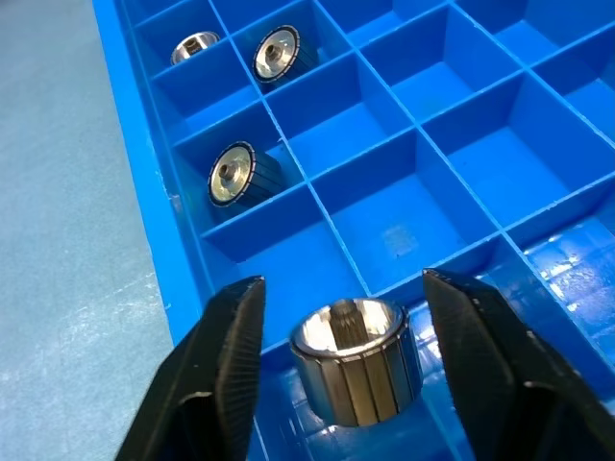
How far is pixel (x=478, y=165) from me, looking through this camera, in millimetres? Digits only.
183
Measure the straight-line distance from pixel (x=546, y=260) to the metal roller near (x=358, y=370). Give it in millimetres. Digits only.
106
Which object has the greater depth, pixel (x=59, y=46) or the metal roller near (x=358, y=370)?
pixel (x=59, y=46)
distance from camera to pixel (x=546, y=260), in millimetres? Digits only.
157
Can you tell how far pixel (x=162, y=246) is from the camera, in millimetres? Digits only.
146
